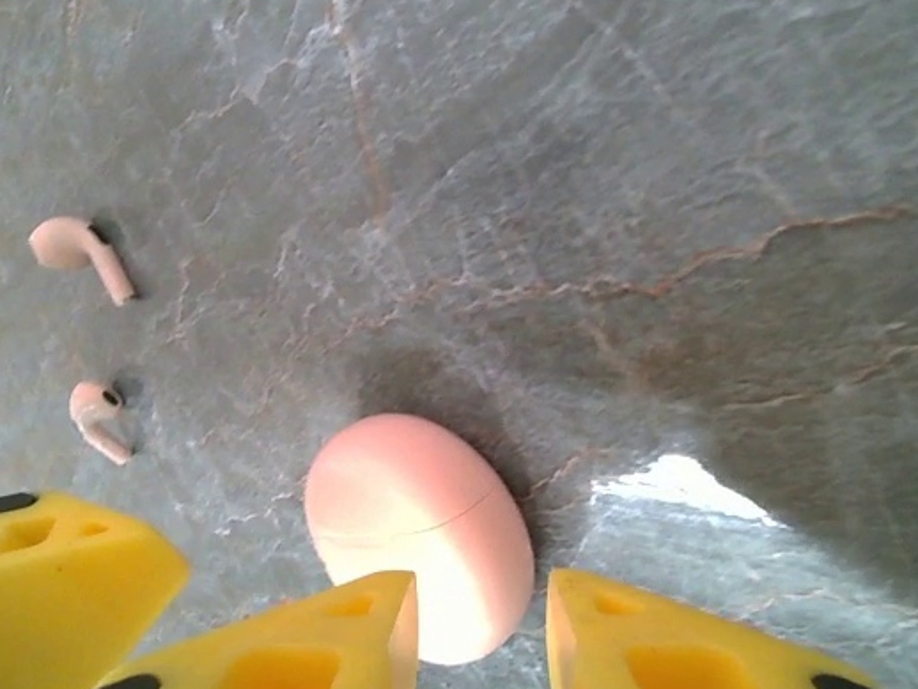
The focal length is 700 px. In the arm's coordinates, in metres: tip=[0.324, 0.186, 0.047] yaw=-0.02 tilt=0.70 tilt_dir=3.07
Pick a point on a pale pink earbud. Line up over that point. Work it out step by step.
Pale pink earbud: at (66, 243)
Spot straight below the gripper: (599, 495)
Gap right in the image ≈ -0.164 m
Gap up in the image ≈ 0.017 m
Image right, in the arm's axes = (cos(yaw), sin(yaw)) = (cos(-0.02), sin(-0.02)) = (1.000, -0.020)
Image up, in the arm's axes = (-sin(yaw), cos(yaw)) = (0.020, 1.000)
Move = gap right · image right + gap up · image up = -0.164 · (1.000, -0.020) + 0.017 · (0.020, 1.000) = (-0.164, 0.020) m
Goal = tip + move = (0.324, 0.186) + (-0.164, 0.020) = (0.160, 0.206) m
Distance to move = √((-0.164)² + 0.020²) = 0.165 m
Lined up before the move (within 0.02 m)? 0.165 ≥ 0.02, so no
